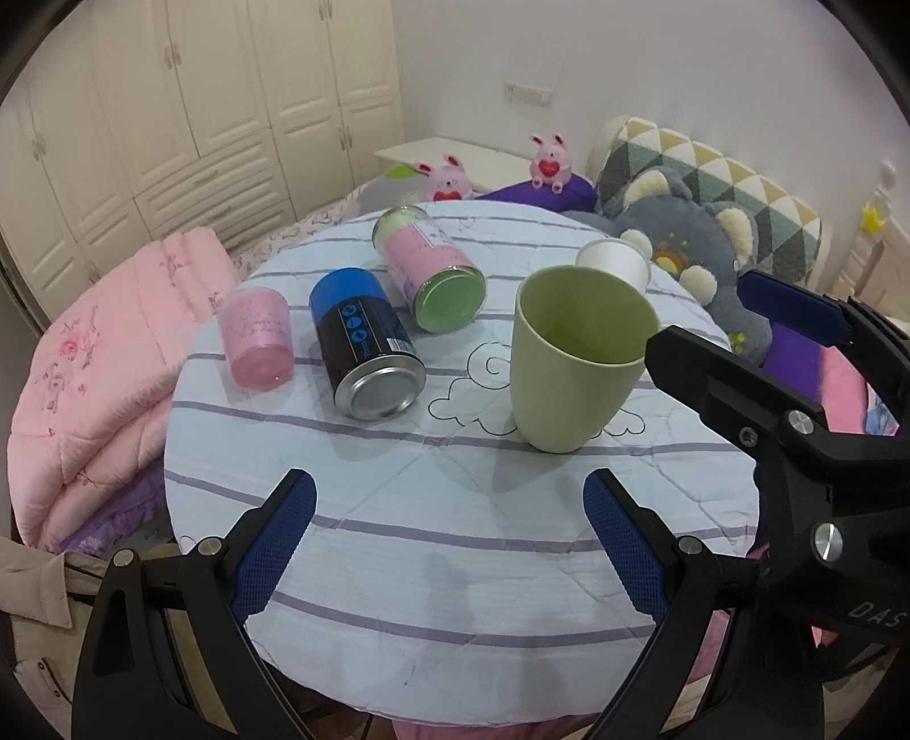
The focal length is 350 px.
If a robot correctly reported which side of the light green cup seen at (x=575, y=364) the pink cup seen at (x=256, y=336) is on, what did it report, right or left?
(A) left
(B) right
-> (A)
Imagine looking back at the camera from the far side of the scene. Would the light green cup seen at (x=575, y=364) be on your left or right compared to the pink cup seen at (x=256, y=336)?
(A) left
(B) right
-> (A)
